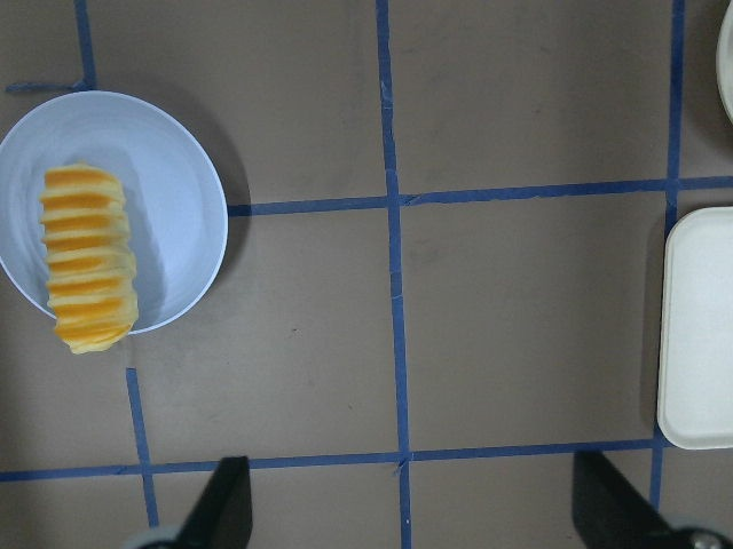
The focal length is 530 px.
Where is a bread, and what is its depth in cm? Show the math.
Location: (89, 260)
Edges: (82, 163), (97, 350)
Size in the image = √((97 − 82)² + (350 − 163)²) = 188 px
Actual size ≈ 15.0 cm
Depth = focal length × actual size ÷ size in the image = 530 × 15.0 ÷ 188 = 42.3 cm
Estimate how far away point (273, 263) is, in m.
0.468
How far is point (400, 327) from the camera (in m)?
0.478
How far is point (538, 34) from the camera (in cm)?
43.0
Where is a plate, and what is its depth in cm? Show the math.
Location: (695, 353)
Edges: (695, 212), (695, 448)
Size in the image = 448 − 212 = 236 px
Actual size ≈ 22.4 cm
Depth = focal length × actual size ÷ size in the image = 530 × 22.4 ÷ 236 = 50.3 cm
